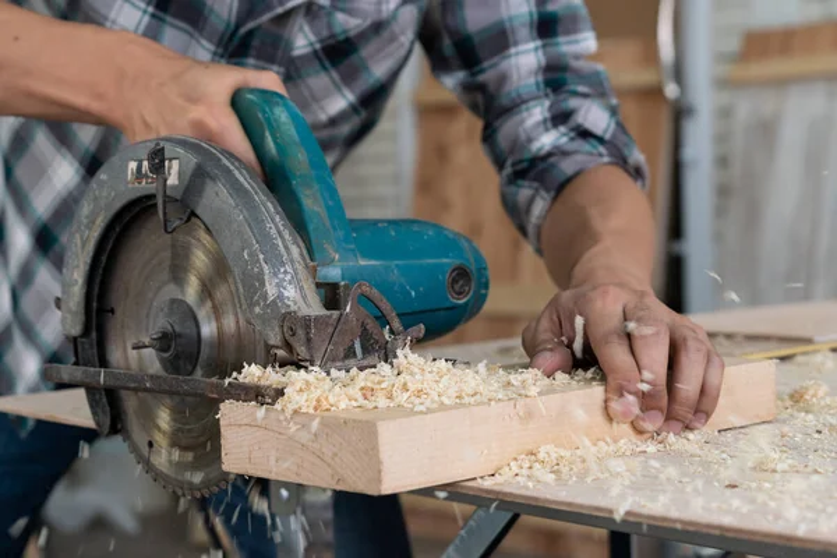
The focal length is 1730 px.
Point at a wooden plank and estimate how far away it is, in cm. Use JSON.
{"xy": [447, 435], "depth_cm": 95.7}
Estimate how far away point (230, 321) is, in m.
1.059
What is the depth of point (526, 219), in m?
1.454
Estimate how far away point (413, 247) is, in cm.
115.3
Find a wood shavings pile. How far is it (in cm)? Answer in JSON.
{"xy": [405, 385], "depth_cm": 98.6}
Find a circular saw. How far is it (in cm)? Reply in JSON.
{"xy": [239, 286], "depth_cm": 103.4}
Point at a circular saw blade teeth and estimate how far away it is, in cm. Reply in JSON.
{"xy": [216, 353], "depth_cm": 107.5}
